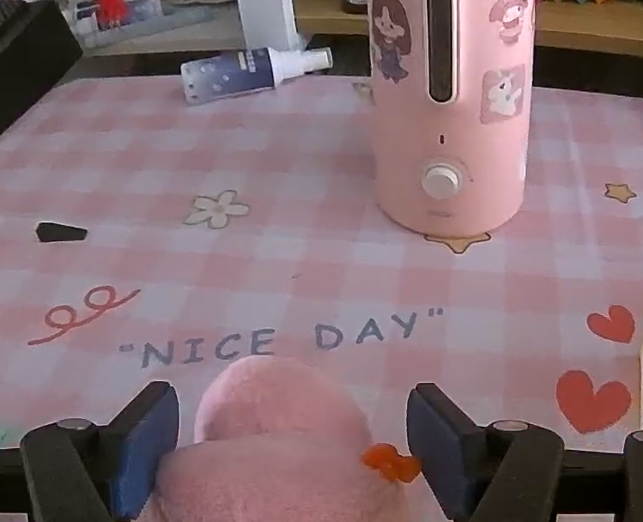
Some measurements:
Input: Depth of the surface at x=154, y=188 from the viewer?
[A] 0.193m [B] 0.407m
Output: B
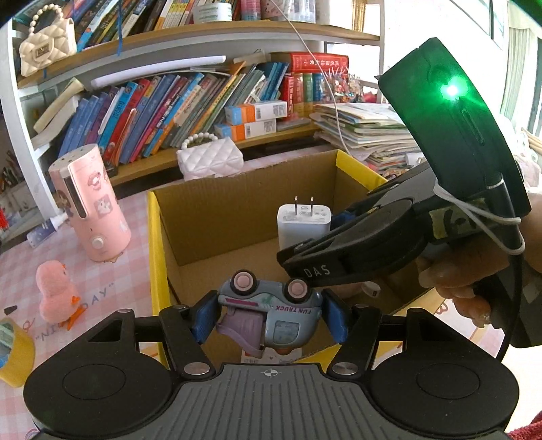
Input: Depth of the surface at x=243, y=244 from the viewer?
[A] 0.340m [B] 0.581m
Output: A
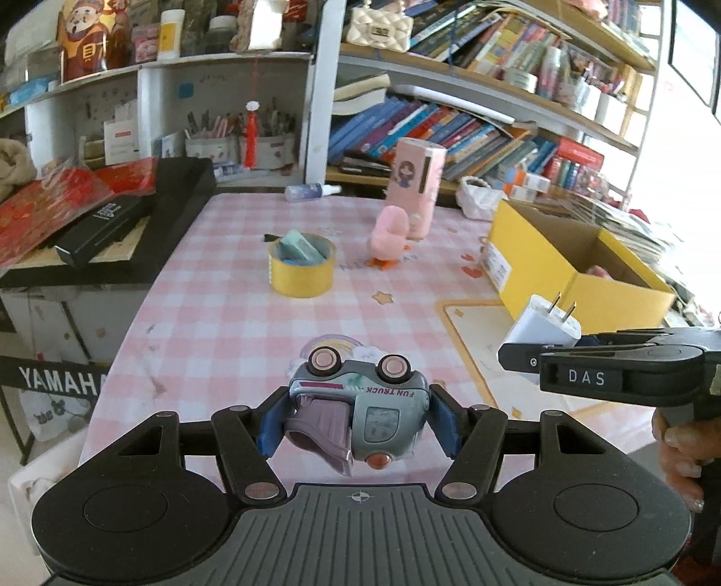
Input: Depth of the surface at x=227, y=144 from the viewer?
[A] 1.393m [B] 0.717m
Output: B
